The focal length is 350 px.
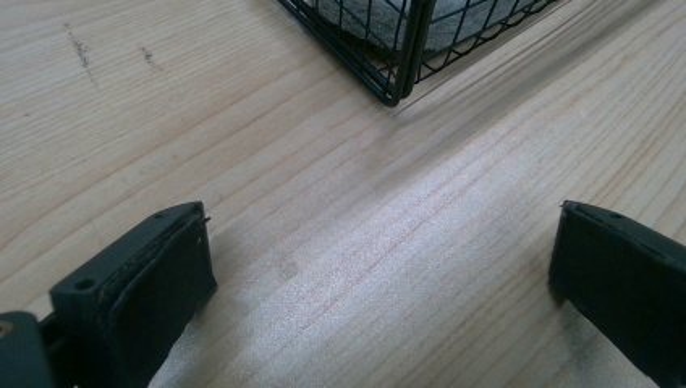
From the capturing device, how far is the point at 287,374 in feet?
0.283

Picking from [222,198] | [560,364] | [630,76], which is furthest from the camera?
[630,76]

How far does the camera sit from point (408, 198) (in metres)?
0.108

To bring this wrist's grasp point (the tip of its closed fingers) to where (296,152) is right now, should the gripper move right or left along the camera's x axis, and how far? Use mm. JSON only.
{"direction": "left", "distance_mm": 25}

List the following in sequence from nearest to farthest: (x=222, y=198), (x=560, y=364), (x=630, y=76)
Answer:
(x=560, y=364)
(x=222, y=198)
(x=630, y=76)

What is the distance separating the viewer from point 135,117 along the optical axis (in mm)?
123

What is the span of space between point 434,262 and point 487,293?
16 mm

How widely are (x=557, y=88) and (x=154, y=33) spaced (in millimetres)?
158

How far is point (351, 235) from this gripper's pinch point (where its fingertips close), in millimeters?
14

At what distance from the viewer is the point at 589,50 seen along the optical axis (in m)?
0.135

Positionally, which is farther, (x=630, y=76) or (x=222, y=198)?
(x=630, y=76)

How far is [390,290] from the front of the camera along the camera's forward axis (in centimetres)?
9.5

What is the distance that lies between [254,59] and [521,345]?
5.07 inches

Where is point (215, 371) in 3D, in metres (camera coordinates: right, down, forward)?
(-0.032, 0.044, 0.087)

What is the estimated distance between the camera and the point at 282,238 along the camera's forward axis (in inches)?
4.02

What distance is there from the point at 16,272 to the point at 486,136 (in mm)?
147

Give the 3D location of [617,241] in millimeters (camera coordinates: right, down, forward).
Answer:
(54, 9, 69)

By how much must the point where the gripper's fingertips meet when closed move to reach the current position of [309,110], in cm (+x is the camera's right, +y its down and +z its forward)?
(-2.1, -3.7, 0.9)

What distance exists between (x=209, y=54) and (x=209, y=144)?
43 mm

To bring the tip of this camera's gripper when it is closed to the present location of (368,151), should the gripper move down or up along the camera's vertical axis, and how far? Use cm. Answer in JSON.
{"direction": "up", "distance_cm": 2.2}

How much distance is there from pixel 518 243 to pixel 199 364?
0.302ft

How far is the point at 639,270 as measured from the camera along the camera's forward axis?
0.065 meters

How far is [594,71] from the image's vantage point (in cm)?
13.0

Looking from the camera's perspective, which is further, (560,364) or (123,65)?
(123,65)

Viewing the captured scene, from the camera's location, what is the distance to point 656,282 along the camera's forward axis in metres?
0.062

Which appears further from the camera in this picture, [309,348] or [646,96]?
[646,96]

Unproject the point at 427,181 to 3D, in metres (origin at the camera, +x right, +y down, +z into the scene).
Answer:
(0.026, -0.004, 0.110)
